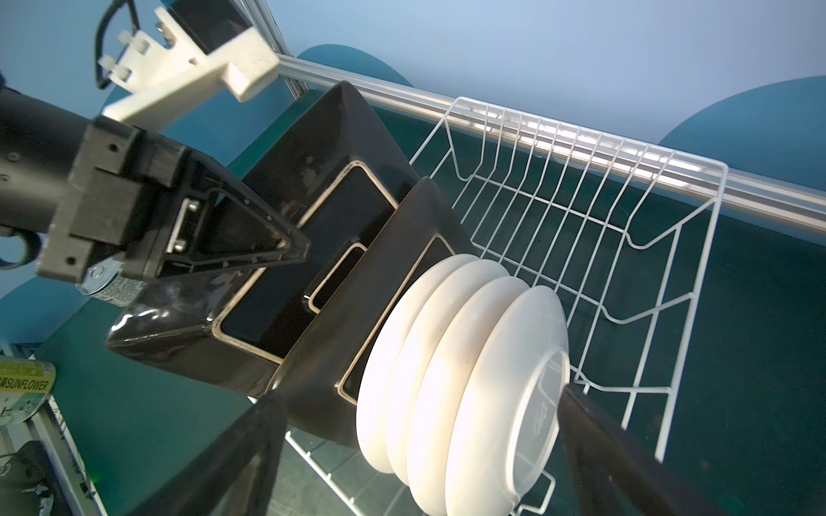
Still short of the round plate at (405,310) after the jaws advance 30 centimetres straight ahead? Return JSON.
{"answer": false}
